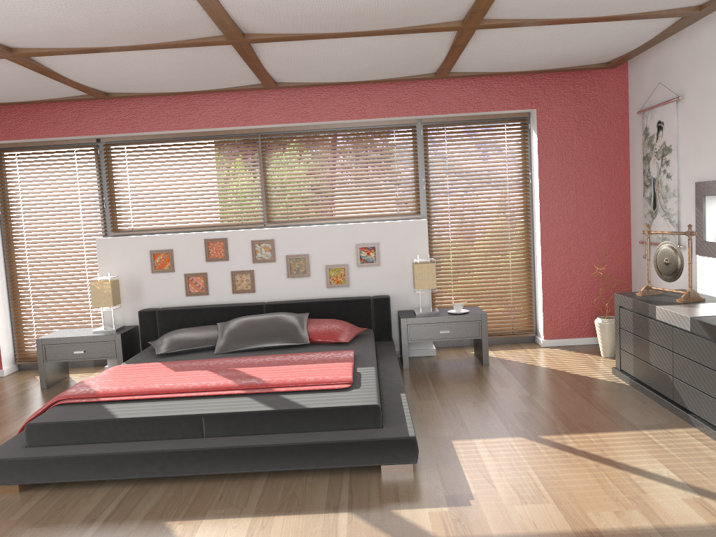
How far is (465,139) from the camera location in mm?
5592

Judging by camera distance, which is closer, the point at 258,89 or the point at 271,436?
the point at 271,436

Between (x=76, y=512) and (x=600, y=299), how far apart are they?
13.4ft

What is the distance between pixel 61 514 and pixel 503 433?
2295mm

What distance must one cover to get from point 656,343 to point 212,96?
400cm

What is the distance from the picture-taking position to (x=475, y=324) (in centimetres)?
502

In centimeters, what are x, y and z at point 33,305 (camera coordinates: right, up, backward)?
(-304, -34, -582)

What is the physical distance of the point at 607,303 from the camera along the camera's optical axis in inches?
218

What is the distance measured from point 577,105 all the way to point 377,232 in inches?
80.7

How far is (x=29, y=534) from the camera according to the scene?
8.75 ft

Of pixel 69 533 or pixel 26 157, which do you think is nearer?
pixel 69 533

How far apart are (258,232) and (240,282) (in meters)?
0.47

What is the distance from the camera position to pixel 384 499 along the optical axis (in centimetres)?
280

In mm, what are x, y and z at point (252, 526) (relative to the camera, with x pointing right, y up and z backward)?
(-445, -1092, -2622)

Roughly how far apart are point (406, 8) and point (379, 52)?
2.92 feet

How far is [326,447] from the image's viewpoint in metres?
3.04

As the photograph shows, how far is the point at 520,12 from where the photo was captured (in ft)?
11.5

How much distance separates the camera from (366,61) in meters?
4.25

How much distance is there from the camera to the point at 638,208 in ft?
17.4

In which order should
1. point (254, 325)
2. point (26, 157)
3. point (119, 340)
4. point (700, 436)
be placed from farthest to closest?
point (26, 157) → point (119, 340) → point (254, 325) → point (700, 436)

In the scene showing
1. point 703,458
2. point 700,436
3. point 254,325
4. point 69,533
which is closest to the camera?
point 69,533

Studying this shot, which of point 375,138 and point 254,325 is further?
point 375,138

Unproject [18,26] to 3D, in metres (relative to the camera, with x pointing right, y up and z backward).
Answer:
(-1.71, 1.22, -3.13)
